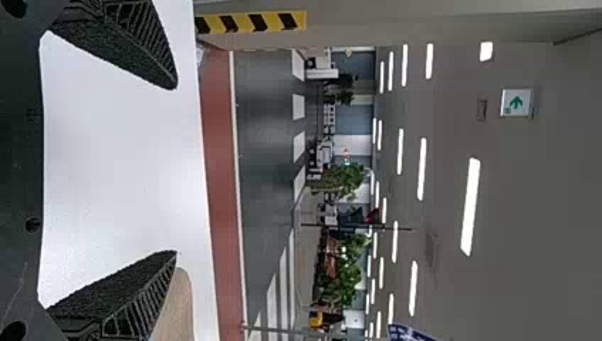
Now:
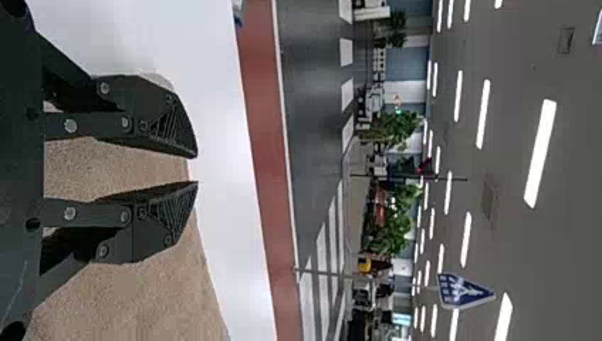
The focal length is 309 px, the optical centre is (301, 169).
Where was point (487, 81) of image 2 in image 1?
[424, 140]
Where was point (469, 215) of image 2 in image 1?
[415, 263]
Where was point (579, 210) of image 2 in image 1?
[506, 258]
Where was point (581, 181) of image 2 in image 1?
[505, 231]
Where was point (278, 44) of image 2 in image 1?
[234, 98]
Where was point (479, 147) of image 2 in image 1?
[420, 199]
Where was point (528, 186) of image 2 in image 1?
[464, 235]
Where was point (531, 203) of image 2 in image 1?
[467, 251]
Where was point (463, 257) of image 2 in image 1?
[411, 306]
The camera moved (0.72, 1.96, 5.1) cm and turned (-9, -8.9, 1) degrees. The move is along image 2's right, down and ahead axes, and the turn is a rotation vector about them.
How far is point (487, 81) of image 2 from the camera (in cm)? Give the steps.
In image 1: (424, 140)
Lens distortion: small
With the camera's turn undone = (424, 140) rotated by (9, 8.9, -1) degrees = (488, 82)
Shift in x = 488 - 487 = 1 px, too small to triangulate
Depth ≈ 547.4 cm
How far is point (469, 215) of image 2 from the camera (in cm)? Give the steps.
In image 1: (415, 263)
Lens distortion: small
With the camera's turn undone = (415, 263) rotated by (9, 8.9, -1) degrees = (469, 214)
Shift in y = 214 - 215 = -1 px, too small to triangulate
Depth ≈ 642.3 cm
